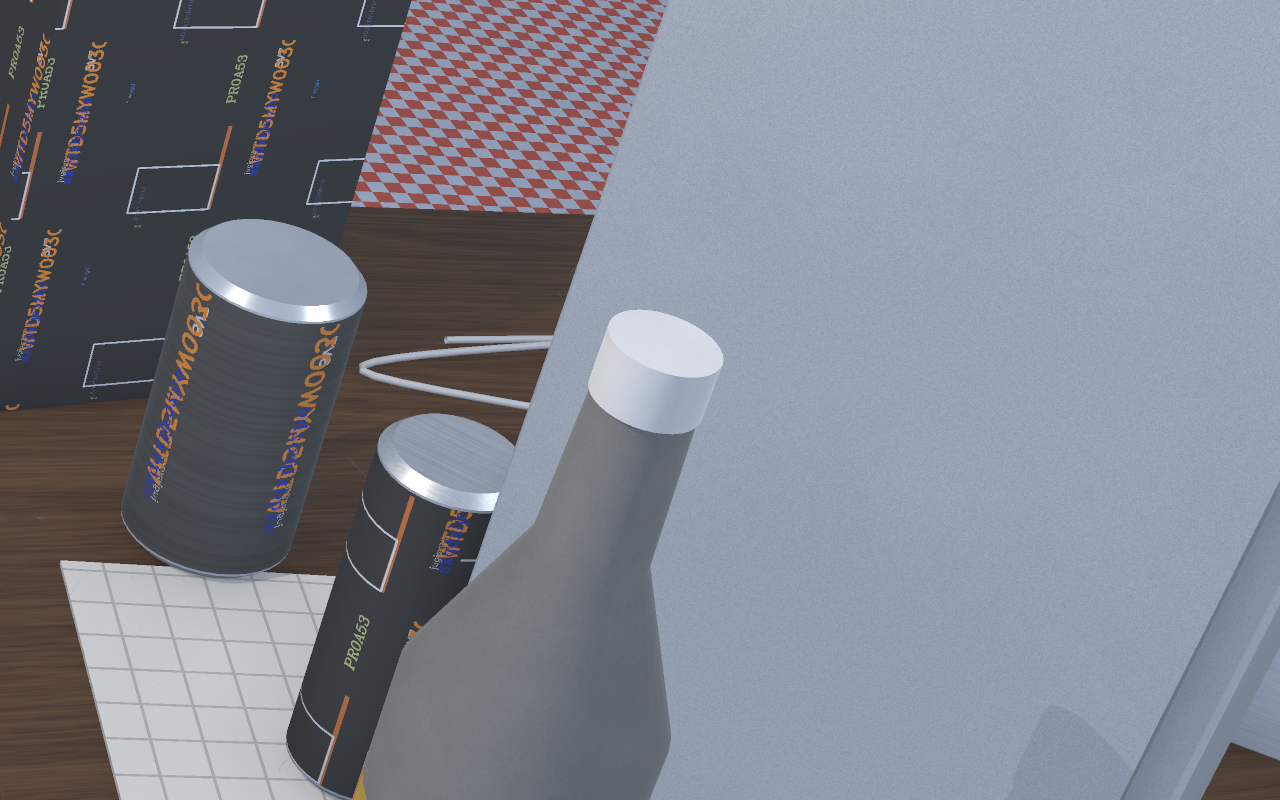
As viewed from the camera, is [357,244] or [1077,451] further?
[357,244]

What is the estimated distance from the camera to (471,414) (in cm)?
127.4

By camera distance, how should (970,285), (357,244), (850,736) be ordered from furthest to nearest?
(357,244) > (850,736) > (970,285)

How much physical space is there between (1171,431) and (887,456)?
8.5 centimetres

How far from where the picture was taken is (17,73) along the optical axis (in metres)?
1.101

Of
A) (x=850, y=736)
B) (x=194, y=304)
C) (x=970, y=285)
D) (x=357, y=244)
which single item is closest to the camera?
(x=970, y=285)

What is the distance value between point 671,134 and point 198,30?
320 millimetres

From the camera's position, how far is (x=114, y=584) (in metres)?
1.095

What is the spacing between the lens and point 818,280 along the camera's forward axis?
2.776 feet

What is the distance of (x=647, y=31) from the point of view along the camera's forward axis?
3872 millimetres

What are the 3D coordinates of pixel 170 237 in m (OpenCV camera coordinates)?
(-0.182, -0.063, 1.164)

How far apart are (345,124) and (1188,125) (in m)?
0.477

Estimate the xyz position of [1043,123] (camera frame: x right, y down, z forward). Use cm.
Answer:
(10.8, -7.4, 80.0)

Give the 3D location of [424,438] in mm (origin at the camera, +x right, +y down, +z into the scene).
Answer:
(-71, 13, 986)

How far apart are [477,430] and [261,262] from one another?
125 mm

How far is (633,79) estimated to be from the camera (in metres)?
3.733

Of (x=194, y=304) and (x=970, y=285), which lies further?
(x=194, y=304)

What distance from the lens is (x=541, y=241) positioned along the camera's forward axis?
1425mm

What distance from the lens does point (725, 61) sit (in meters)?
0.835

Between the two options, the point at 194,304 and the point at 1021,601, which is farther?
the point at 194,304

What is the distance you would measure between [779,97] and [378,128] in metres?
2.605

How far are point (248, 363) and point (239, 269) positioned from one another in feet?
0.111

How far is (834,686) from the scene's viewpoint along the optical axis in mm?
891
